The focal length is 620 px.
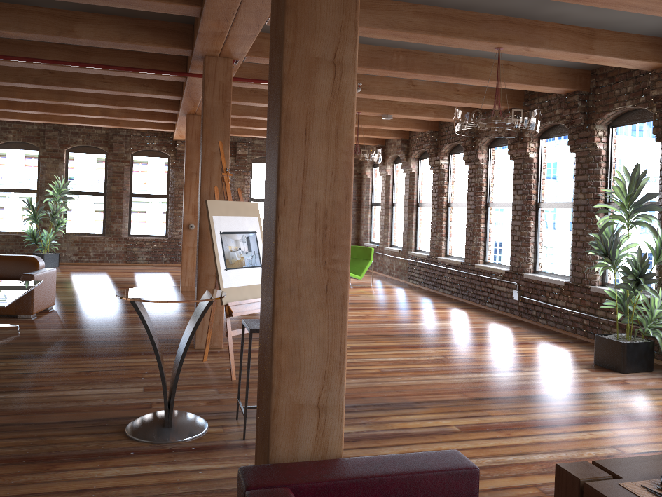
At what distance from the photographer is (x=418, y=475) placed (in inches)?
88.2

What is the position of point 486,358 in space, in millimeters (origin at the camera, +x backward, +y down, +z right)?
(-6652, 1166, 1653)

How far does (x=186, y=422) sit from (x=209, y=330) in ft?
6.29

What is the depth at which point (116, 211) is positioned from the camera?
15.0 metres

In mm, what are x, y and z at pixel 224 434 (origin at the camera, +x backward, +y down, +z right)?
(-4205, 1231, -707)

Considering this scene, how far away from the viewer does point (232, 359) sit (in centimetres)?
551

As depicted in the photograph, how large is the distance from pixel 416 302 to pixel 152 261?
7.54 metres

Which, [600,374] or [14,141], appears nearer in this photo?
[600,374]

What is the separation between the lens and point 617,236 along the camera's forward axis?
6.06 meters

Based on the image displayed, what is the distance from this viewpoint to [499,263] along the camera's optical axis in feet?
33.2

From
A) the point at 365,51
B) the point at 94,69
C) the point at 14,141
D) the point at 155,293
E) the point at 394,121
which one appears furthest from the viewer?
the point at 14,141

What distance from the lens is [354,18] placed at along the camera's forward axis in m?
2.30

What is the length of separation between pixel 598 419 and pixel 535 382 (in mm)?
1009

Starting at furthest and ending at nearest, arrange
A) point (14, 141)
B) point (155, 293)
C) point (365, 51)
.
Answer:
point (14, 141)
point (365, 51)
point (155, 293)

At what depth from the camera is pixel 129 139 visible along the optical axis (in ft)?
49.0

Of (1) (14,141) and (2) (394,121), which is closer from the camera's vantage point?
(2) (394,121)

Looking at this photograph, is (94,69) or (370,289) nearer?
(94,69)

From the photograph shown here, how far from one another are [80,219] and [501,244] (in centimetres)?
1008

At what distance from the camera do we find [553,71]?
24.7 feet

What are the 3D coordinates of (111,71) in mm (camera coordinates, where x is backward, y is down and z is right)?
(-7551, -2179, -2705)

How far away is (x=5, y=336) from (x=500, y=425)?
533 cm

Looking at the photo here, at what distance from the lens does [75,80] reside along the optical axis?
346 inches

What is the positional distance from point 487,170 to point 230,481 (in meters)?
8.12
